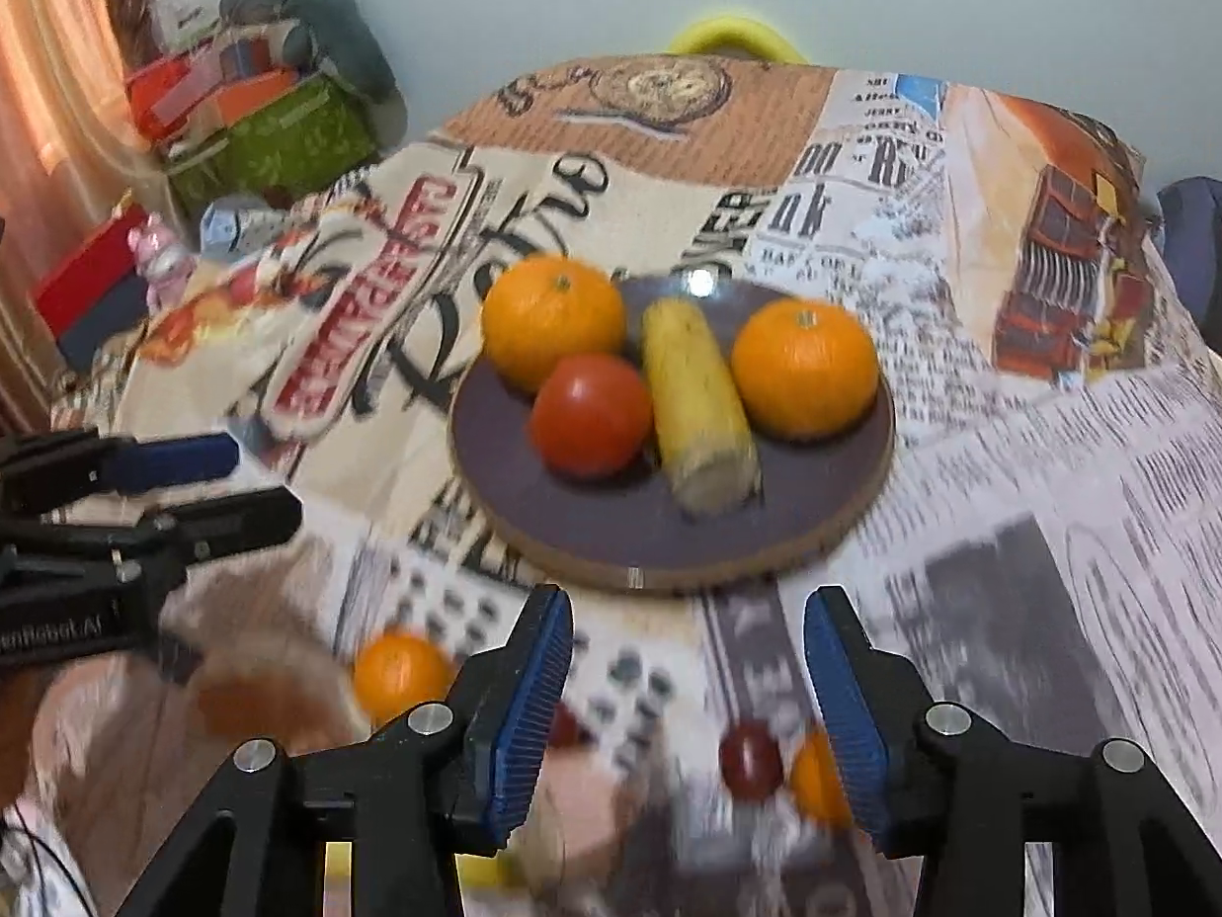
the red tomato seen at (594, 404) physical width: 0.044m
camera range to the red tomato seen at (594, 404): 0.224m
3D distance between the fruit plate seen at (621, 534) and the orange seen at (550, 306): 0.101m
